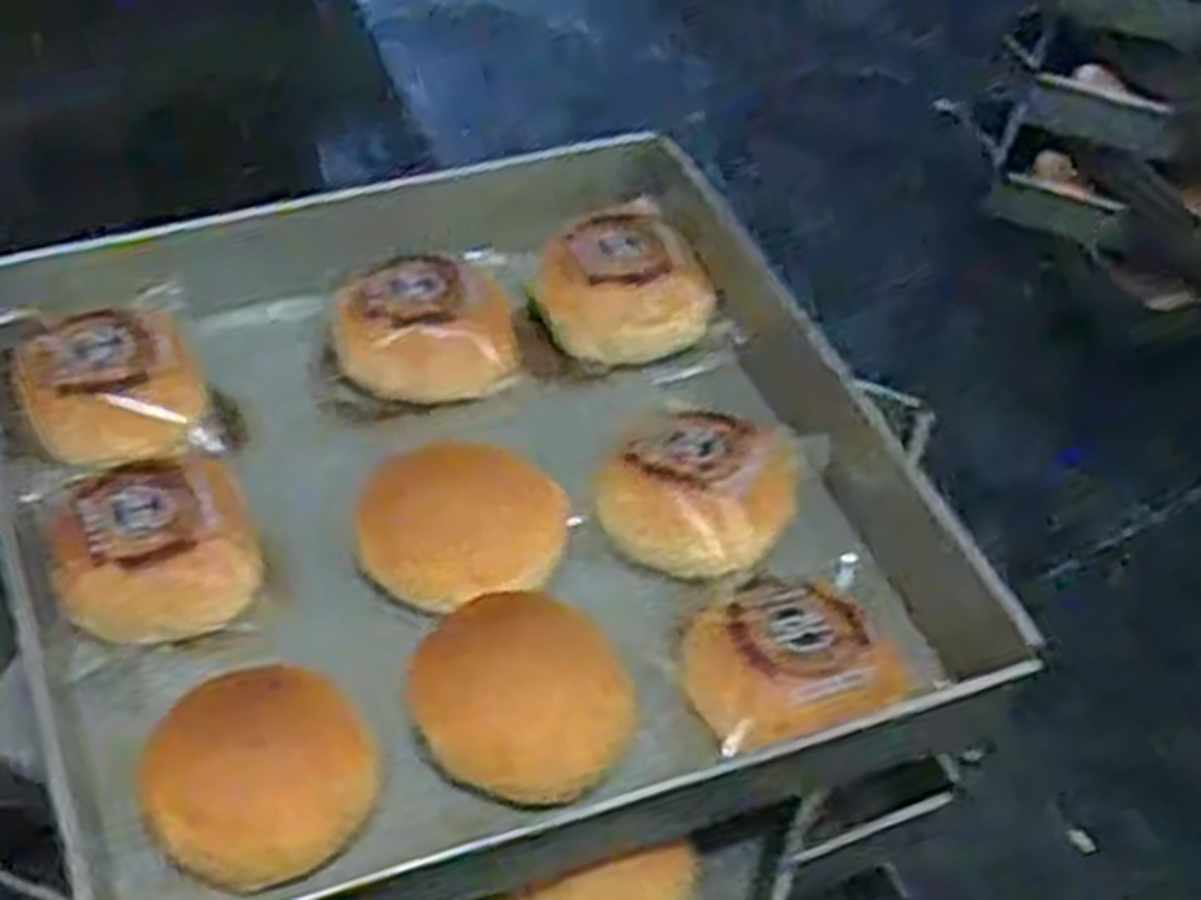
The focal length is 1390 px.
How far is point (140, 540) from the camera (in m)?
0.633
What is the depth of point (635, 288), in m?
0.754
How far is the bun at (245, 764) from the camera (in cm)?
57.7
